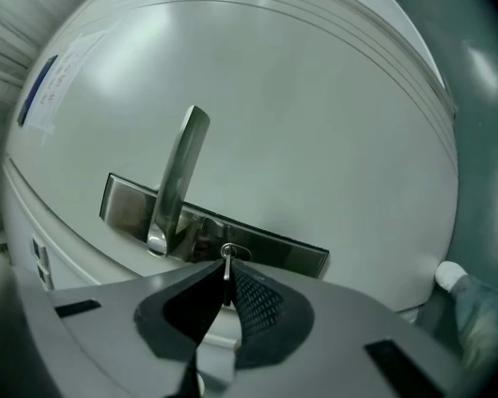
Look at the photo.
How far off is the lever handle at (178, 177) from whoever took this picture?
about 0.099 m
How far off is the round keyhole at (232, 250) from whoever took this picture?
about 0.159 m
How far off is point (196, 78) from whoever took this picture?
about 0.153 m
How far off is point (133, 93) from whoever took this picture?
about 0.141 m
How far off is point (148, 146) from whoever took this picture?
about 0.150 m
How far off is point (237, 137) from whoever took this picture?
about 0.164 m
